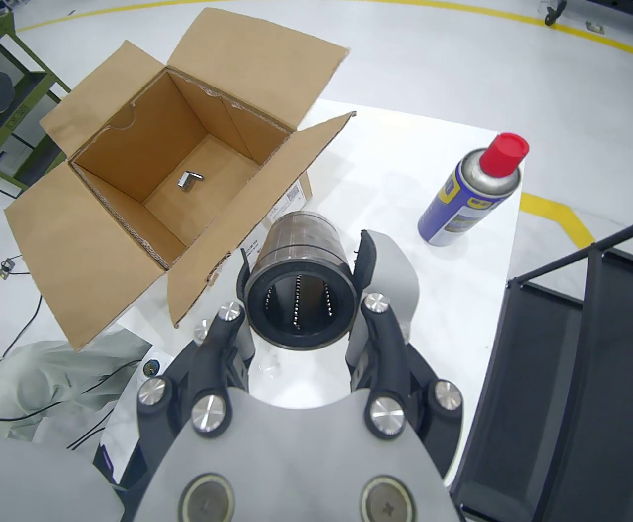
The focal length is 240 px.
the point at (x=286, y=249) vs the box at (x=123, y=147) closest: point at (x=286, y=249)
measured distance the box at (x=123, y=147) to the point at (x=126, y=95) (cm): 8.8
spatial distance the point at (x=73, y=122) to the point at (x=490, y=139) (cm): 74.3
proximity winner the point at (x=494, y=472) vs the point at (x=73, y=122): point at (x=73, y=122)
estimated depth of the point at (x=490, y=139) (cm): 42.2
